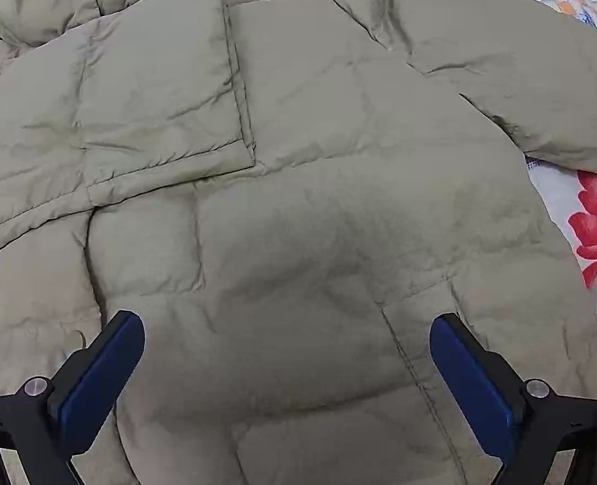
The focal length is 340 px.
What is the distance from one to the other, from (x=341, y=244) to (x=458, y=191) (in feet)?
0.221

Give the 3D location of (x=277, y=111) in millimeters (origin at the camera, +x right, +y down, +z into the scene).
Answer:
(-10, -68, 171)

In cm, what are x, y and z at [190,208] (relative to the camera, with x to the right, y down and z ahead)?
(-5.3, -1.6, 16.2)

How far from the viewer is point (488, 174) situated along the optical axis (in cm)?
16.3

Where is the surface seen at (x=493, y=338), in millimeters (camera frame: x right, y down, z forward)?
(99, 50, 150)

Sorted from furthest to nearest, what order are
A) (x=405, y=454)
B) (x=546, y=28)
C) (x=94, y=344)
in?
(x=546, y=28)
(x=405, y=454)
(x=94, y=344)

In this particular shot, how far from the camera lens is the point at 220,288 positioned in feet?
0.500

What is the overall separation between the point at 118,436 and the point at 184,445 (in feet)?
0.109

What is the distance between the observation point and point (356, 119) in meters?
0.169

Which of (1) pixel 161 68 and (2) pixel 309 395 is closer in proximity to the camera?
(2) pixel 309 395

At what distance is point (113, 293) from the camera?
15.2 centimetres

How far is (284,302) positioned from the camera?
15.1 centimetres

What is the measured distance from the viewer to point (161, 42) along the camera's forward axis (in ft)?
0.546

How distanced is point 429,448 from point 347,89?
0.619 ft

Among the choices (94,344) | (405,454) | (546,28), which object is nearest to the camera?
(94,344)

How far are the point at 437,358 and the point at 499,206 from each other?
103 mm

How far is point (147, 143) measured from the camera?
0.538ft

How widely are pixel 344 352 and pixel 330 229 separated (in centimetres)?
5.6

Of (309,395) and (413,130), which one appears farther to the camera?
(413,130)

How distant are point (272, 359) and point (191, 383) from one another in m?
0.038

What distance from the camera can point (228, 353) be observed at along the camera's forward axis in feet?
0.470

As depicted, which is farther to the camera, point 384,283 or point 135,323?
point 384,283

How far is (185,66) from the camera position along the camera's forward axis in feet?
0.547
